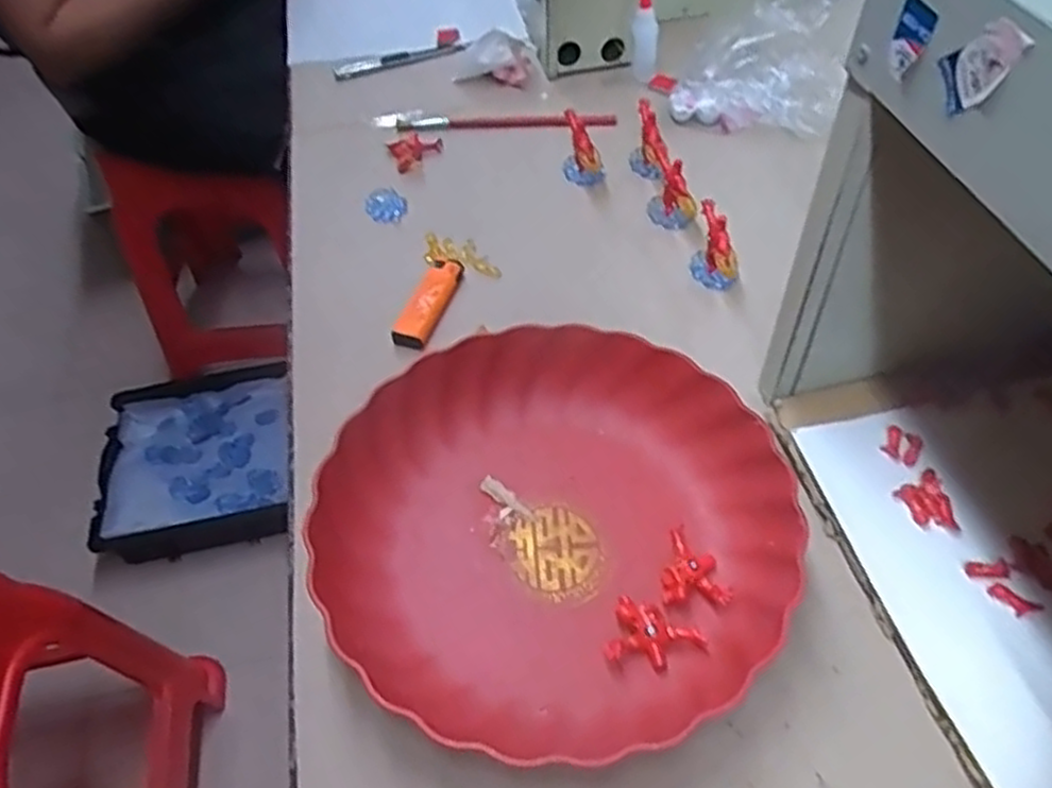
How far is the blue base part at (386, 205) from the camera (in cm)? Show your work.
Edges: (364, 205), (408, 205)
Actual span ≈ 3.6 cm
Apparent span = 408 - 364 = 44 px
Focal length ≈ 780 px
Depth = focal length × actual span / apparent span = 780 × 3.6 / 44 = 63.8 cm
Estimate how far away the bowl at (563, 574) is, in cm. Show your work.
Edges: (306, 545), (806, 545)
Actual span ≈ 27.4 cm
Apparent span = 806 - 306 = 500 px
Depth = focal length × actual span / apparent span = 780 × 27.4 / 500 = 42.7 cm
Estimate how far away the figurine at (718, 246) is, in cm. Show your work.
Edges: (713, 201), (699, 282)
Actual span ≈ 5.9 cm
Apparent span = √((713 - 699)² + (282 - 201)²) = 82 px
Depth = focal length × actual span / apparent span = 780 × 5.9 / 82 = 56.1 cm
